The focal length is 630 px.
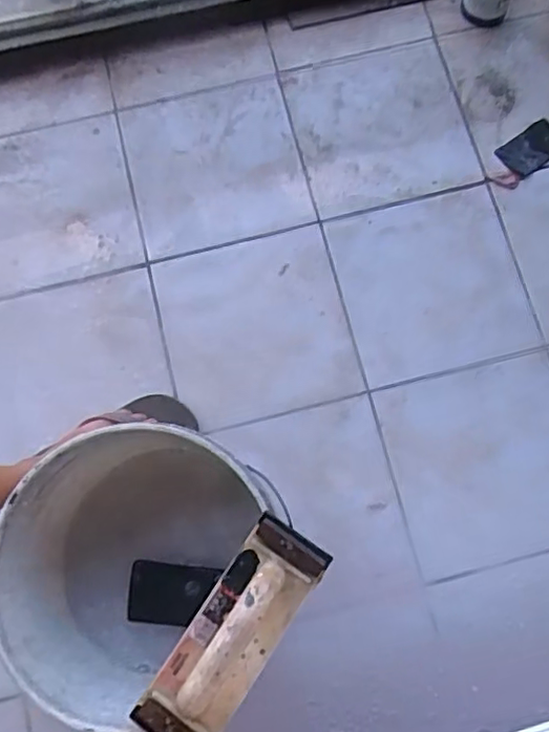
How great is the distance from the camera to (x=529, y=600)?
0.97 metres

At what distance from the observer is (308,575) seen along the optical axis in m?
0.64

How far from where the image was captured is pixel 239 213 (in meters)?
1.10

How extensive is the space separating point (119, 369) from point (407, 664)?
64.8cm

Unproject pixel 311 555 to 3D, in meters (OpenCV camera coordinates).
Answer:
(0.038, 0.191, 0.646)

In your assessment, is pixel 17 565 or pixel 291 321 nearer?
pixel 17 565

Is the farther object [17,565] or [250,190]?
[250,190]

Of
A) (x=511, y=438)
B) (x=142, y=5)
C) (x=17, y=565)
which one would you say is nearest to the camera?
(x=17, y=565)

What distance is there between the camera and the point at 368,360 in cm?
104.7

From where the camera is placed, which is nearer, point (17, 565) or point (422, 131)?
point (17, 565)

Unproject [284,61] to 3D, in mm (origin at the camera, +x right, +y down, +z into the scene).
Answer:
(19, -558, 1121)

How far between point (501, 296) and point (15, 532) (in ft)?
2.64

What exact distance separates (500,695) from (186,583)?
1.668 ft

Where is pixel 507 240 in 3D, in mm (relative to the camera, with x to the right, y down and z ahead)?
(402, -217, 1058)

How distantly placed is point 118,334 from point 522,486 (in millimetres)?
711

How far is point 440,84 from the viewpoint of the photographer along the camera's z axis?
110.5 centimetres

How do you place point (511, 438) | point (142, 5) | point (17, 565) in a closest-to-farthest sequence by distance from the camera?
point (17, 565) → point (511, 438) → point (142, 5)

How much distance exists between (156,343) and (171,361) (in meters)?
0.04

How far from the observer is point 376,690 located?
0.95 m

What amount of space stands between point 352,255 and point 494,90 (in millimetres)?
398

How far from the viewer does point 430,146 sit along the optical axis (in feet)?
3.60

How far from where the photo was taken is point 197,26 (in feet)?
3.69

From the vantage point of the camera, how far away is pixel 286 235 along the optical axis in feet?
3.52
